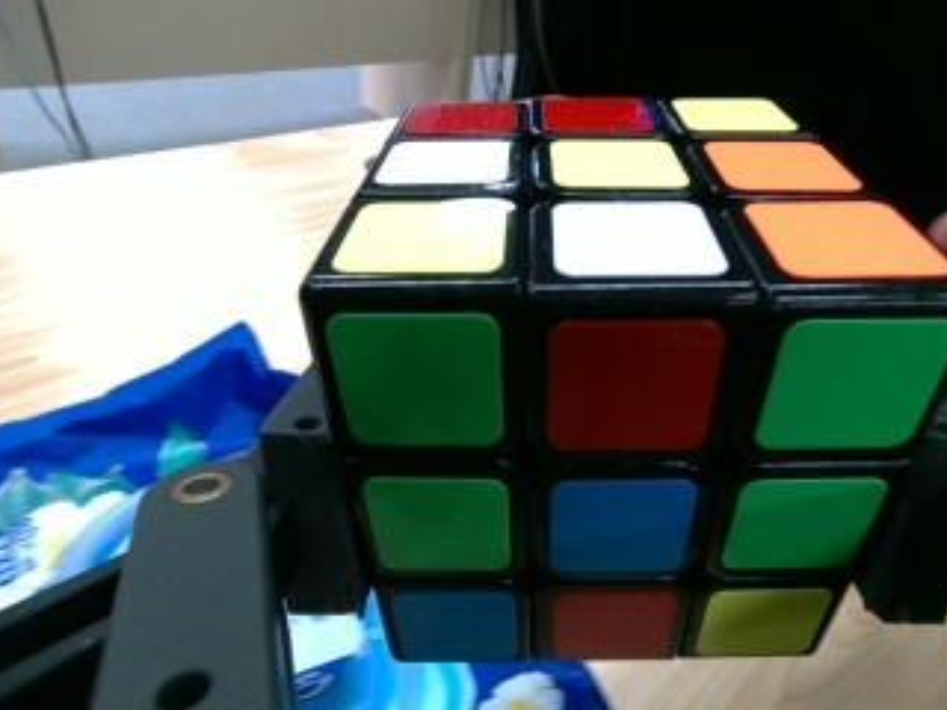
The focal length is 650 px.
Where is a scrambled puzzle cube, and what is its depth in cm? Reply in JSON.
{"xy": [628, 389], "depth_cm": 6.4}
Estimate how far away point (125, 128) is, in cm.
147.5
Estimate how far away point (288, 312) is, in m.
0.317
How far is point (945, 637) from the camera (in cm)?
22.9
